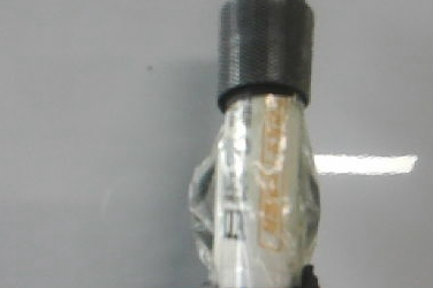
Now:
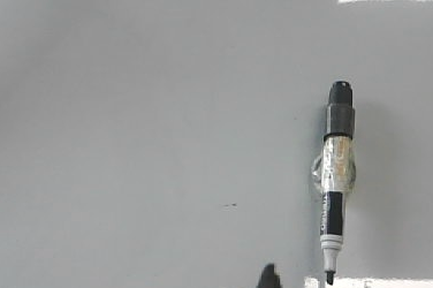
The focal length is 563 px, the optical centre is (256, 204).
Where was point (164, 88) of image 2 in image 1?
out of view
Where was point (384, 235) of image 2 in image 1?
out of view
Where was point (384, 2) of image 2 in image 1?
out of view
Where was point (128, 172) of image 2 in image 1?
out of view
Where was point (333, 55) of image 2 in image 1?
out of view
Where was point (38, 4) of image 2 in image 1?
out of view
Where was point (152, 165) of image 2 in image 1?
out of view
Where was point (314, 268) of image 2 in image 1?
out of view
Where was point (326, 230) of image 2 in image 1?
out of view
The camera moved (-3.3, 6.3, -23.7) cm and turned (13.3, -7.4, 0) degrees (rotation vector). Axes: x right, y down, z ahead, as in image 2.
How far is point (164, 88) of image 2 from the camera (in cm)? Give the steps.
In image 1: out of view, so can't triangulate
Depth ~ 40.2 cm
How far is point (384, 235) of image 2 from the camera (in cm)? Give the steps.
In image 1: out of view, so can't triangulate
Depth ~ 37.8 cm
